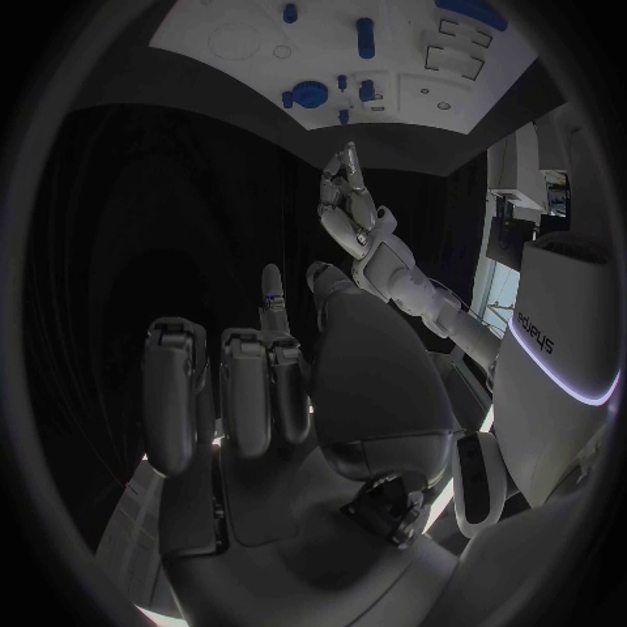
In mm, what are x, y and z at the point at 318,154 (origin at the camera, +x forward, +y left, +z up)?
(566, -31, 484)

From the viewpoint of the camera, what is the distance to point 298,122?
1.029 feet

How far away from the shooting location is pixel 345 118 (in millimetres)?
270

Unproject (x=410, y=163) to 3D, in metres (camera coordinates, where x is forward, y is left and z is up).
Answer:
(0.511, -0.384, 0.455)

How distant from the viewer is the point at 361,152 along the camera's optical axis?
506 millimetres

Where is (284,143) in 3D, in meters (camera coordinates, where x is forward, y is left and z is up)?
(0.443, 0.081, 0.423)

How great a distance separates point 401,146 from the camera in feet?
1.29

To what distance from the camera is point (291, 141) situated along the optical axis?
0.44 m

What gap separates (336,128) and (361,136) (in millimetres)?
80

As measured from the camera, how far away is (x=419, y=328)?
1.27m

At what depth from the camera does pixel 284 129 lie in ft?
1.18

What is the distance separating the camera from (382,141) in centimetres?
39.0

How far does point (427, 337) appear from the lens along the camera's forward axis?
4.348ft

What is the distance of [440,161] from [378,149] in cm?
21.7
